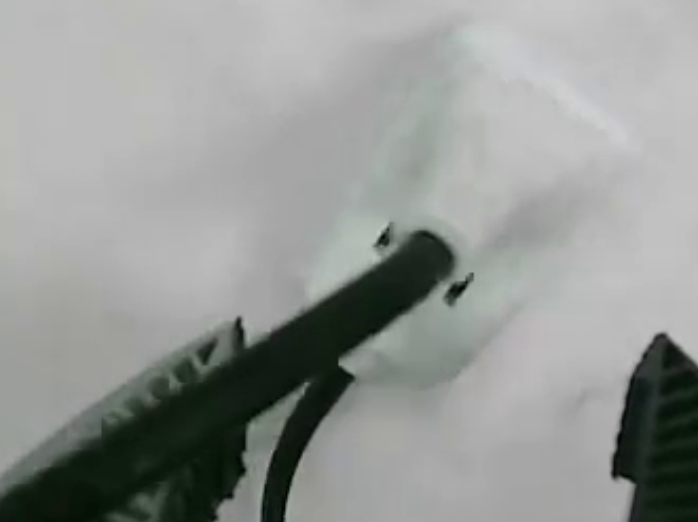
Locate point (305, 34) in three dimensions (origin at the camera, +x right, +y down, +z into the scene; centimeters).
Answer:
(-0.7, -3.4, 14.3)

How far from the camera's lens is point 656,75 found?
14.3 centimetres

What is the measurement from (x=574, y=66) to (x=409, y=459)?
0.076 meters

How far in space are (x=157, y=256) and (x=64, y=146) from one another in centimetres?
2.4

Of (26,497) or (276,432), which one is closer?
(26,497)

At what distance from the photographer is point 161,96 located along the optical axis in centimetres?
14.8

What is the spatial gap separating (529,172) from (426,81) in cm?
2.1

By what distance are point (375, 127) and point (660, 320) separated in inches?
2.25

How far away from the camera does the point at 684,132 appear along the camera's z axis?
147 millimetres

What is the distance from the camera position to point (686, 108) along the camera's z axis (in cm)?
14.5

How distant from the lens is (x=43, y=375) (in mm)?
173

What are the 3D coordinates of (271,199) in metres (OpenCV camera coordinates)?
(-0.013, -0.010, 0.155)

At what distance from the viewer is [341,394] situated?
0.171 meters

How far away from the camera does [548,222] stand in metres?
0.151

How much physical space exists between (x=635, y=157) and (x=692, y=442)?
5.4 cm

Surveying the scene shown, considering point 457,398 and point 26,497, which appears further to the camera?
point 457,398

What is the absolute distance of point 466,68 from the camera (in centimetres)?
14.1

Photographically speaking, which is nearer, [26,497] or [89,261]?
[26,497]

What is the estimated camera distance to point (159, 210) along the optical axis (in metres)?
0.157

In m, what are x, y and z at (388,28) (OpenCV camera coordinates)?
(0.006, -0.035, 0.142)
